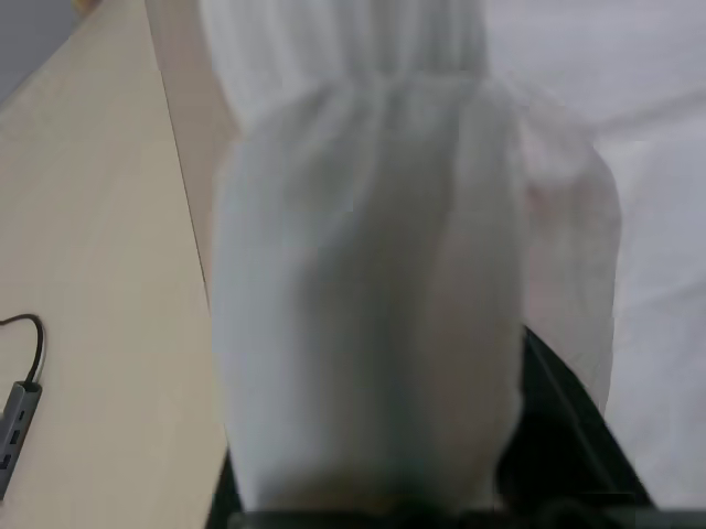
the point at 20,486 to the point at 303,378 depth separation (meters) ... 0.284
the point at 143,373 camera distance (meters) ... 0.318
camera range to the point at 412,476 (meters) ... 0.072
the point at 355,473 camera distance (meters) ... 0.070
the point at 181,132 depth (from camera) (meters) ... 0.380
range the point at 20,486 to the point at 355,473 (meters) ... 0.430
